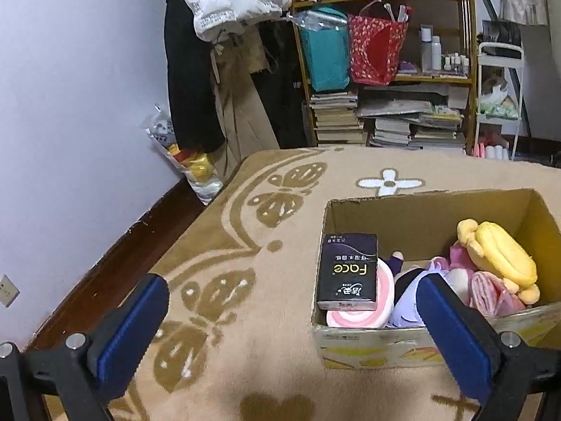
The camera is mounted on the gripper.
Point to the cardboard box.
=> (535, 310)
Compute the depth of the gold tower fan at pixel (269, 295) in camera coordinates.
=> This image doesn't seem to have a gold tower fan in it.
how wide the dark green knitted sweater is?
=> There isn't a dark green knitted sweater in this view.
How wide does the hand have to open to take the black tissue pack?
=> roughly 0.048 metres
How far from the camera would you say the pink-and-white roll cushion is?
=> roughly 0.219 metres
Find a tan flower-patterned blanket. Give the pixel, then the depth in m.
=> (249, 383), 0.264 metres
